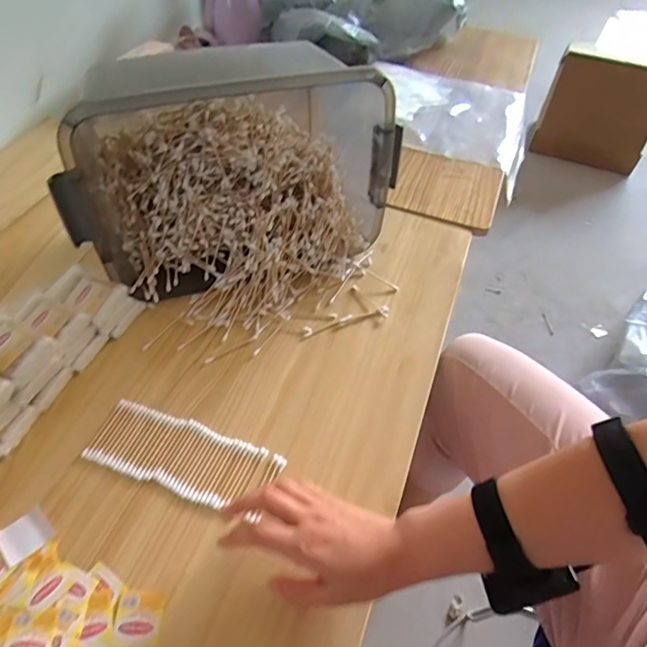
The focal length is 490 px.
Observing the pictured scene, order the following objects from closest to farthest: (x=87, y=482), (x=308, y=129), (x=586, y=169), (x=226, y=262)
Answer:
(x=87, y=482) → (x=226, y=262) → (x=308, y=129) → (x=586, y=169)

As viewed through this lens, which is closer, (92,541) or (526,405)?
(92,541)

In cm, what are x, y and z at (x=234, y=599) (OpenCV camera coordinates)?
(-7.7, 23.9, 42.5)

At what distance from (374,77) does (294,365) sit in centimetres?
33.8

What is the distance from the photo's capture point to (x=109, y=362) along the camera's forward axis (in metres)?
0.583

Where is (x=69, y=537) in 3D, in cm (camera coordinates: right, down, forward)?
(-23.7, 20.0, 45.9)

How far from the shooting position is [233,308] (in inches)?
24.96

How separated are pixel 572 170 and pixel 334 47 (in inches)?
49.46

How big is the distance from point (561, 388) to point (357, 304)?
0.863 feet

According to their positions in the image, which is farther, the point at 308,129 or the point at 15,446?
the point at 308,129

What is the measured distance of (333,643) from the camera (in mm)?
407

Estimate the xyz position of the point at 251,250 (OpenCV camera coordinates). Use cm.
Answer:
(-9.4, -9.5, 64.6)

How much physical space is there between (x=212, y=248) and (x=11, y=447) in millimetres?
322

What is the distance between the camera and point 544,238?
1508mm

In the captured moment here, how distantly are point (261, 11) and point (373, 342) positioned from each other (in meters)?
0.882

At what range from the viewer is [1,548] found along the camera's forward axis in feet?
1.479

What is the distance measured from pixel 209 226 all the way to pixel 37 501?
0.366 m

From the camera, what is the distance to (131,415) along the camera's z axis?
539 millimetres

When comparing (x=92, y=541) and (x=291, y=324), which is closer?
(x=92, y=541)

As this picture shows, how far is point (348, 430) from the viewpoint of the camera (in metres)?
0.560

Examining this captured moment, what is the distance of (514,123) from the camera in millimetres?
985

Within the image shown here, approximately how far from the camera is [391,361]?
0.609m

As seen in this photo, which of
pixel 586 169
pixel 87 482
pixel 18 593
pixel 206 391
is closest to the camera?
pixel 18 593
